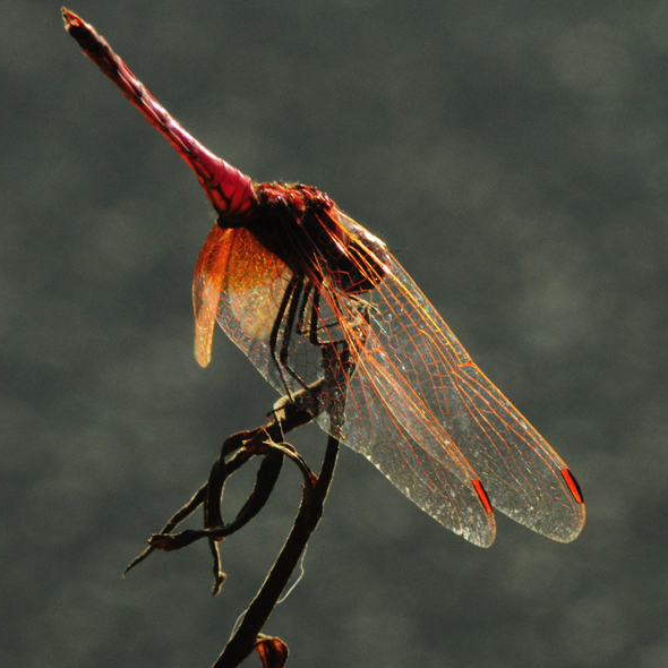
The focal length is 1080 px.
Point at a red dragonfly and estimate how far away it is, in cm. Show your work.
Pixel: (358, 344)
Endpoints: (63, 9), (557, 539)
Size in pixels = √((557 − 63)² + (539 − 9)²) = 725 px
Real size ≈ 5.6 cm
Distance = focal length × real size / size in pixels = 1080 × 5.6 / 725 = 8.3 cm
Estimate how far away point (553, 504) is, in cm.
8.4
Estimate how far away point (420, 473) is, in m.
0.081
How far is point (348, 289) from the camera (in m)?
0.082
